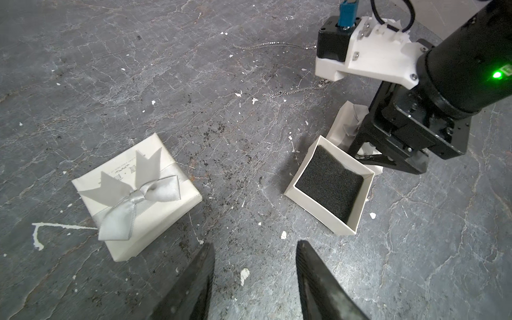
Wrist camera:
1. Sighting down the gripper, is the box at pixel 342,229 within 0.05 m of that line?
No.
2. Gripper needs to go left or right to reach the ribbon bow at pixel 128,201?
left
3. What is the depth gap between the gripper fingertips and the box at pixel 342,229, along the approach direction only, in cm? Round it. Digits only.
7
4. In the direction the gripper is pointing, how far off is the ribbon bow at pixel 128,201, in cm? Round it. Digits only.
5
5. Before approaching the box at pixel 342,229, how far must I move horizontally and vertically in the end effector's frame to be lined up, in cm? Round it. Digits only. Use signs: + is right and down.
9, 6
